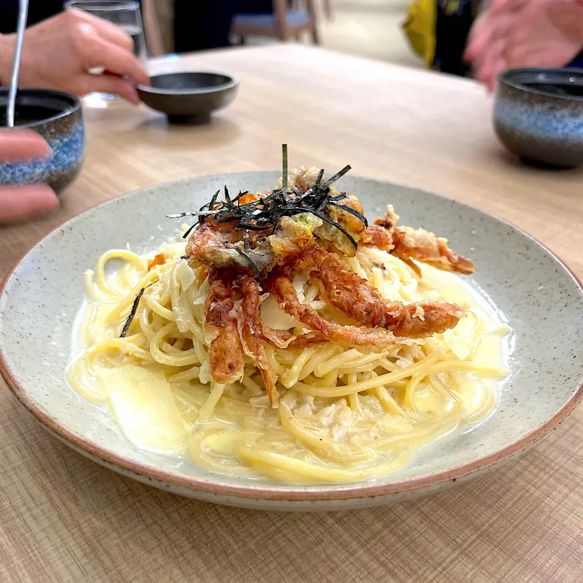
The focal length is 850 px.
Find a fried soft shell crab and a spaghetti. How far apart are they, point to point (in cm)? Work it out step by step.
Fried soft shell crab: at (314, 248), depth ≈ 41.4 cm
Spaghetti: at (313, 379), depth ≈ 41.5 cm
Difference in the image plane ≈ 6.4 cm
Depth difference = 41.5 - 41.4 = 0.1 cm
Total distance = √(difference in the image plane² + depth difference²) = √(6.4² + 0.1²) = 6.4 cm
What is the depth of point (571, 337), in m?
0.408
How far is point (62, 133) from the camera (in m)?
0.508
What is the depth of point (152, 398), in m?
0.393
